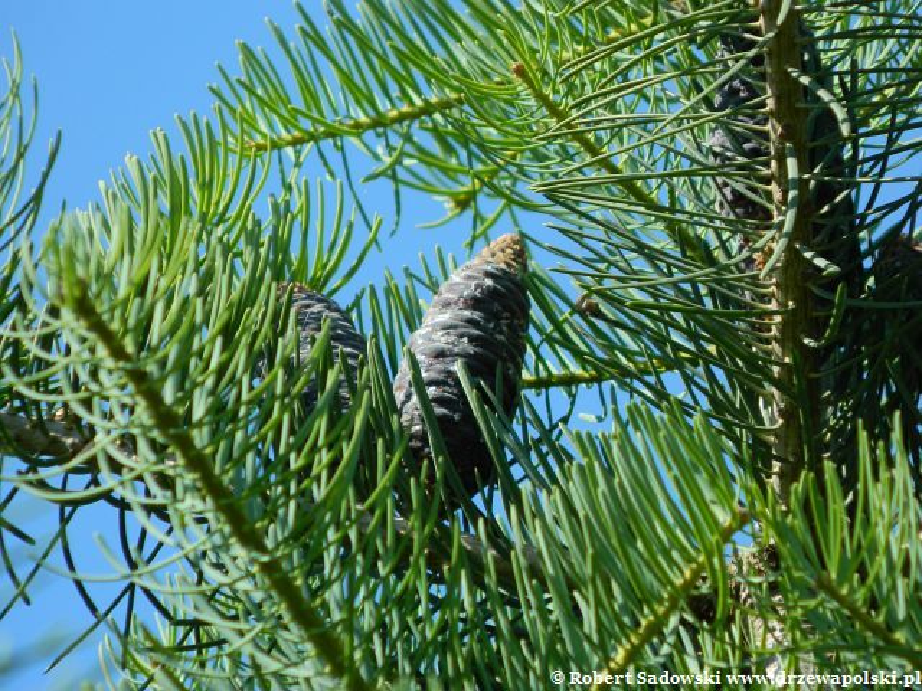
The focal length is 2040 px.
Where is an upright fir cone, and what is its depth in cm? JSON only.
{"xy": [471, 341], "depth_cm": 73.4}
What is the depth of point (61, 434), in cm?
67.9
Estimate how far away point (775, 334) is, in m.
0.71
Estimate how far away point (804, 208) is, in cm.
69.9
